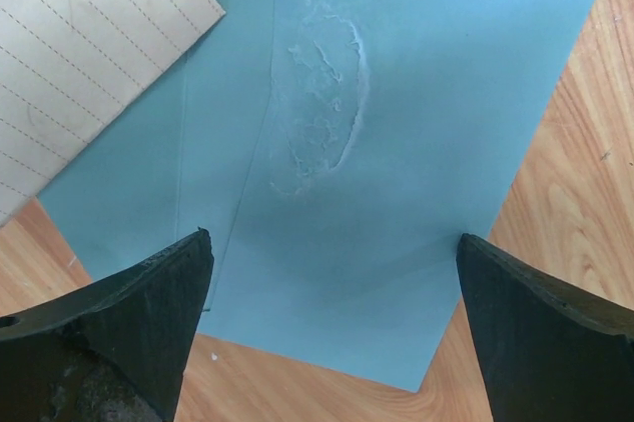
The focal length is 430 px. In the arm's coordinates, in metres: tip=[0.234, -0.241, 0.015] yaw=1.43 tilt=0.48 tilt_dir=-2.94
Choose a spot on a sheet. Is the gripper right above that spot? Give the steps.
Sheet: pixel (58, 26)
Going straight down, the gripper lands at: (338, 232)
Gap right in the picture: about -0.070 m
Gap up in the picture: about 0.070 m
Picture right, in the arm's axes = (cos(yaw), sin(yaw)) = (cos(1.43), sin(1.43)) = (0.140, 0.990)
Picture up, in the arm's axes = (-sin(yaw), cos(yaw)) = (-0.990, 0.140)
Move = gap right * picture right + gap up * picture up = -0.070 * (0.140, 0.990) + 0.070 * (-0.990, 0.140) = (-0.079, -0.059) m
Target = tip + move = (0.234, -0.241) + (-0.079, -0.059) = (0.155, -0.300) m
Length of the move = sqrt((-0.079)^2 + (-0.059)^2) = 0.099 m
Lined up (within 0.02 m)? 0.099 >= 0.02, so no
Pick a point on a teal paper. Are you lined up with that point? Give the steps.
Teal paper: pixel (415, 42)
Going straight down, the gripper lands at: (338, 232)
Gap right in the picture: about 0.022 m
Gap up in the picture: about 0.066 m
Picture right, in the arm's axes = (cos(yaw), sin(yaw)) = (cos(1.43), sin(1.43)) = (0.140, 0.990)
Picture up, in the arm's axes = (-sin(yaw), cos(yaw)) = (-0.990, 0.140)
Move = gap right * picture right + gap up * picture up = 0.022 * (0.140, 0.990) + 0.066 * (-0.990, 0.140) = (-0.062, 0.031) m
Target = tip + move = (0.234, -0.241) + (-0.062, 0.031) = (0.172, -0.210) m
Length of the move = sqrt((-0.062)^2 + 0.031^2) = 0.069 m
Lined up (within 0.02 m)? 0.069 >= 0.02, so no
